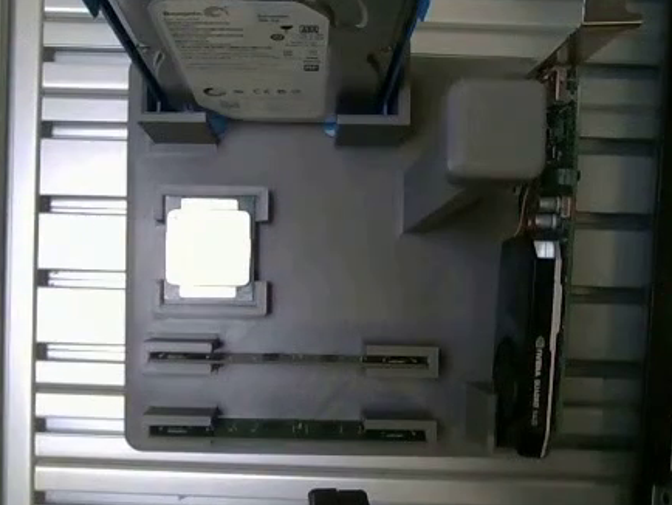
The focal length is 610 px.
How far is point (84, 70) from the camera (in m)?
0.325
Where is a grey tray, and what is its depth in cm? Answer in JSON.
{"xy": [324, 281], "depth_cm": 31.5}
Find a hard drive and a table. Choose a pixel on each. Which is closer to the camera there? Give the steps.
Hard drive: pixel (256, 41), depth ≈ 22.2 cm
Table: pixel (76, 490), depth ≈ 33.0 cm
Comparison: 22.2 < 33.0
Closer: hard drive
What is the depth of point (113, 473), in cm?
32.9
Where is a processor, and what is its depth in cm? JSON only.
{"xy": [211, 245], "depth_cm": 30.3}
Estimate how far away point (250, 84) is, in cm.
26.1
